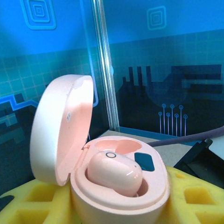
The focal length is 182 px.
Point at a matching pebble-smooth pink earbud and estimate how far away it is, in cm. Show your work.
Position in the image: (114, 173)
Edge pixels: (108, 187), (123, 155)
Apparent size = √((123 − 108)² + (187 − 155)²) = 35 px
Real size ≈ 1.4 cm
Depth = focal length × real size / apparent size = 182 × 1.4 / 35 = 7.3 cm
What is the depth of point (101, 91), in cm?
87.4
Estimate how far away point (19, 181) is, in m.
0.594
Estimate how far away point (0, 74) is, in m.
0.518
